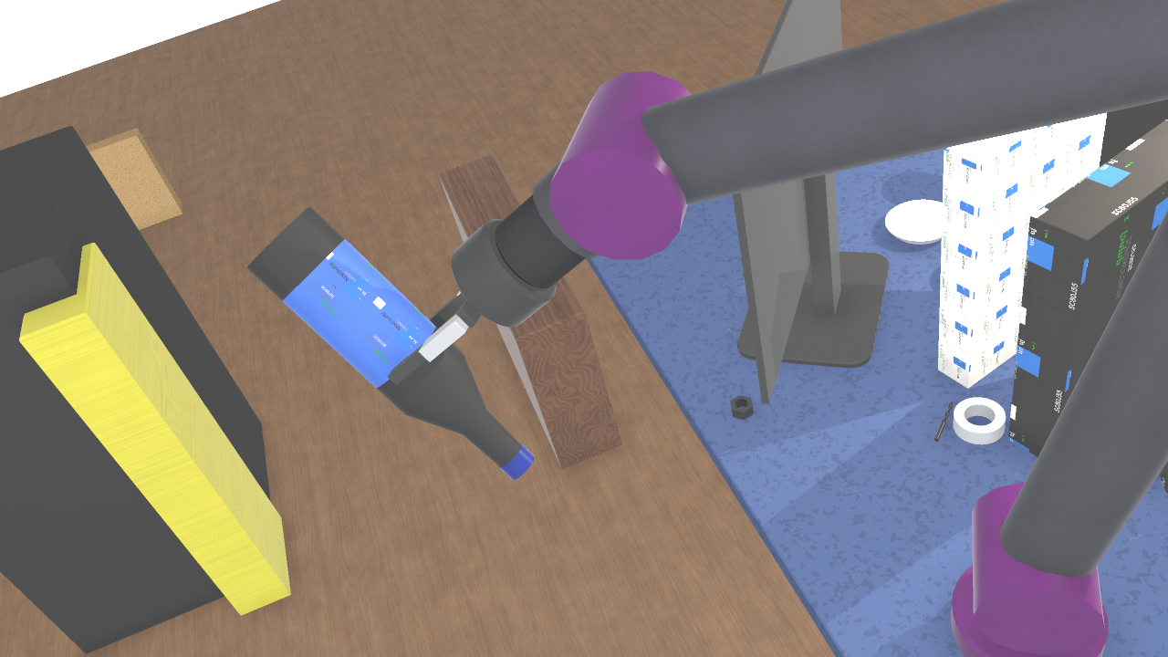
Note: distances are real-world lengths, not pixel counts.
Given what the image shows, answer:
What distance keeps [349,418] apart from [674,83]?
6.178 ft

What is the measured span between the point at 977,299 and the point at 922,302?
0.681 feet

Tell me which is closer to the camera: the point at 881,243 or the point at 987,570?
the point at 987,570

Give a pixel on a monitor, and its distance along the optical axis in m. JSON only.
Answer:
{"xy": [802, 237], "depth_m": 1.175}

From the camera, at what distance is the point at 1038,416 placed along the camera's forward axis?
1.025 m

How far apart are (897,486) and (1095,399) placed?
407 millimetres

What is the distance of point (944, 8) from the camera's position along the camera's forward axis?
335.9cm

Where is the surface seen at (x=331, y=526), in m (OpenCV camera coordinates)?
(-0.567, 0.446, 2.208)

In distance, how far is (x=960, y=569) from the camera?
984 millimetres

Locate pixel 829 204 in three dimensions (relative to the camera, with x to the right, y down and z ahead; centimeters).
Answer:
(29.5, -14.8, 117.9)

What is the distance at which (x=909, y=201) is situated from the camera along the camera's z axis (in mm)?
1399

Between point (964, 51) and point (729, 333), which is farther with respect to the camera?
point (729, 333)

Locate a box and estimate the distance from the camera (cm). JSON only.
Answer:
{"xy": [997, 234], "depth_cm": 102.7}

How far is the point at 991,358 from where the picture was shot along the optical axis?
45.19 inches

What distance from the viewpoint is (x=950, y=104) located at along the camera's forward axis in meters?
0.576

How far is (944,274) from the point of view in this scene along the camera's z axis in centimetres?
108.1

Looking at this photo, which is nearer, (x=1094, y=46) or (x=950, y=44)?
(x=1094, y=46)

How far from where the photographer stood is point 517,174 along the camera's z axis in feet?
10.357

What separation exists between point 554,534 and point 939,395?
1.082m
